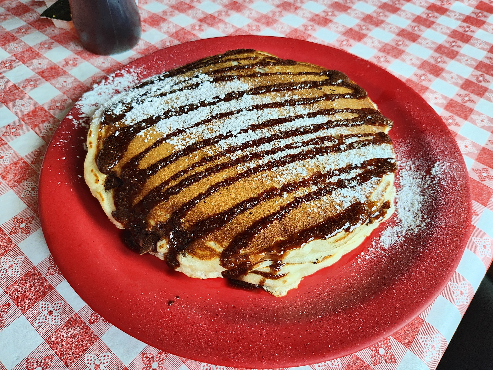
* **camera proximity the spot at pixel (26, 307) vs the spot at pixel (478, 162):** The spot at pixel (26, 307)
* **camera proximity the spot at pixel (435, 174) vs the spot at pixel (173, 288):** The spot at pixel (173, 288)
* **the pancake at (244, 167) distance from lens:** 27.1 cm
* **real distance the pancake at (244, 167) to the spot at pixel (173, 288):** 8.7 cm
